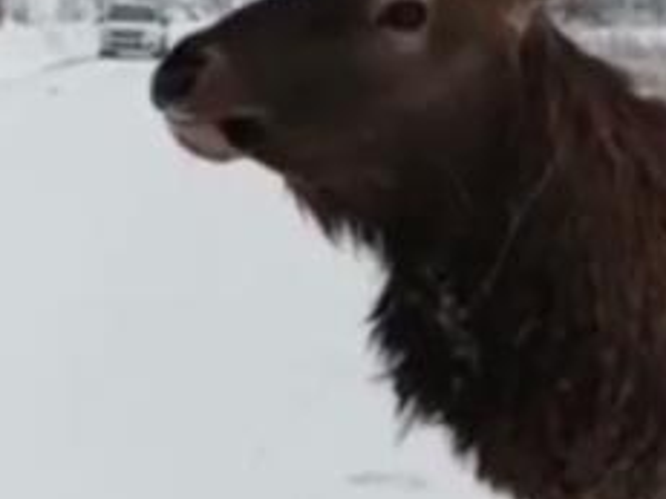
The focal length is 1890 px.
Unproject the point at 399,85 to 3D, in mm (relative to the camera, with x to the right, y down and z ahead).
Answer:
(109, -272, 3114)

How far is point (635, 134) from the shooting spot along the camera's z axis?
11.0 ft

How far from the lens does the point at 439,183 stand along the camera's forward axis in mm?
3226

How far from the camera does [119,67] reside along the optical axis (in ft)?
33.6

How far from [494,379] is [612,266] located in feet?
0.94

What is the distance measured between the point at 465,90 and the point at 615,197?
0.35 m

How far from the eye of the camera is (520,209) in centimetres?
327

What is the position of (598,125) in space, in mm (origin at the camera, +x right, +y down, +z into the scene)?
(470, -220, 3324)

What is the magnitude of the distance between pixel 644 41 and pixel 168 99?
4.41ft

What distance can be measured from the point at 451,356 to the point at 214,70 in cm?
72

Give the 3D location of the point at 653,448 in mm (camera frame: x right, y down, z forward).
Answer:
(549, 342, 3215)

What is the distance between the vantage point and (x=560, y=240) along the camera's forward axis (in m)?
3.28

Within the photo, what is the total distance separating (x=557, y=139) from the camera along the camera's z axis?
328 cm

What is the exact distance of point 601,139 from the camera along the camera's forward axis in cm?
332

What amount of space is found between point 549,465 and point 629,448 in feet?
0.50

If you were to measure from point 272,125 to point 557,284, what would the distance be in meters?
0.61

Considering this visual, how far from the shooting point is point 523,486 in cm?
334

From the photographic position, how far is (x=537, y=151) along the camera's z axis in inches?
129
